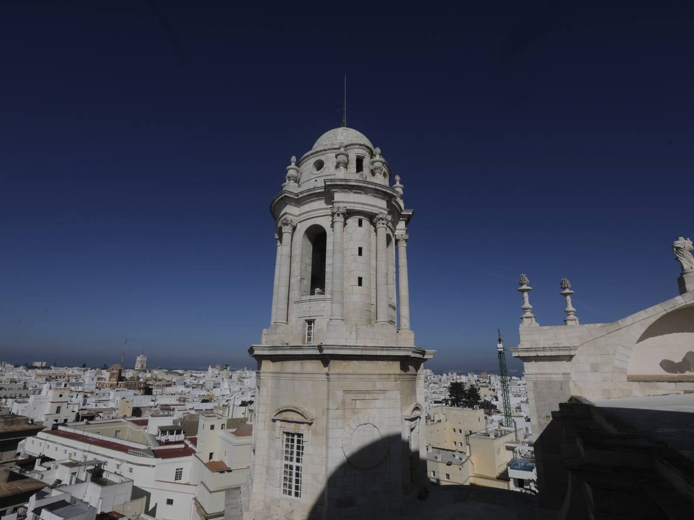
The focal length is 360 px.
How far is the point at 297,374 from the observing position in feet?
49.3

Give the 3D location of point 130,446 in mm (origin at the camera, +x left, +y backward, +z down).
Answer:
(28424, -47688, 24560)

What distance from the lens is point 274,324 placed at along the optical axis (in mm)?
16925

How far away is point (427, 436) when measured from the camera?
60.8 meters

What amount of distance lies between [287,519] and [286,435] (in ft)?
9.43

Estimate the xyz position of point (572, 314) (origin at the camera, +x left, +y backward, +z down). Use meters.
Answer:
(-9.61, -15.22, 2.33)

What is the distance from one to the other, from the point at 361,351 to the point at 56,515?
94.1 feet

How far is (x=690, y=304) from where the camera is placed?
13.3 meters

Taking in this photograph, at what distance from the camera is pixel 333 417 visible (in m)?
13.8

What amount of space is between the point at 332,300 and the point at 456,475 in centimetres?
3600

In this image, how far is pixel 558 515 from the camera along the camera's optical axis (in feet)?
38.8

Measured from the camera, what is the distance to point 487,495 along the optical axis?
1569 centimetres

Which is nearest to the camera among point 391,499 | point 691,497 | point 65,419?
point 691,497

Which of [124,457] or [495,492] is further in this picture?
[124,457]

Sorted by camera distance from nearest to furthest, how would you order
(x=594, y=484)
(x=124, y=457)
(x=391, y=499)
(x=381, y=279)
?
(x=594, y=484), (x=391, y=499), (x=381, y=279), (x=124, y=457)

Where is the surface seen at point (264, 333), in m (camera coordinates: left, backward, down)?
(3.91, -17.04, 3.46)

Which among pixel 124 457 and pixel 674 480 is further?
pixel 124 457

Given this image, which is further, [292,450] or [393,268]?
[393,268]

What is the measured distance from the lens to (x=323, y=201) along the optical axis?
17.8 meters

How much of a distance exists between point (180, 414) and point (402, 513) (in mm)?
78745

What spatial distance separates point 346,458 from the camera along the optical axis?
13610mm

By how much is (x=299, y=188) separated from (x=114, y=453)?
45775 millimetres

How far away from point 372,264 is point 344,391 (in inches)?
233
